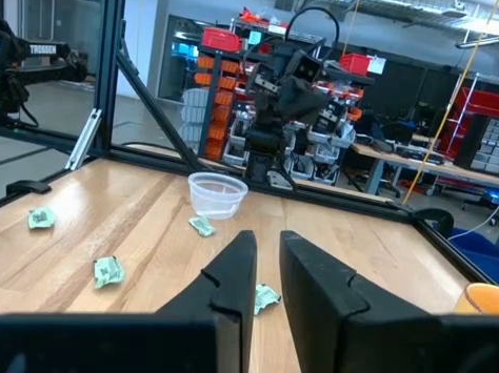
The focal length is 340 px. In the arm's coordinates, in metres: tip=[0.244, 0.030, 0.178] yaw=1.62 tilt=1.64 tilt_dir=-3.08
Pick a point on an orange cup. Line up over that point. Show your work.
Orange cup: at (488, 299)
Spot straight below the gripper: below the picture
Error right in the picture ≈ 0.243 m
Error up in the picture ≈ 0.163 m
Picture right, in the arm's axes = (cos(yaw), sin(yaw)) = (cos(1.62), sin(1.62)) = (-0.049, 0.999)
Picture up, in the arm's axes = (-sin(yaw), cos(yaw)) = (-0.999, -0.049)
Move = error right × picture right + error up × picture up = 0.243 × (-0.049, 0.999) + 0.163 × (-0.999, -0.049) = (-0.175, 0.235) m
Goal = tip + move = (0.244, 0.030) + (-0.175, 0.235) = (0.069, 0.265) m
Distance to move = √((-0.175)² + 0.235²) = 0.293 m
Lined up already (within 0.02 m)? 0.293 ≥ 0.02, so no
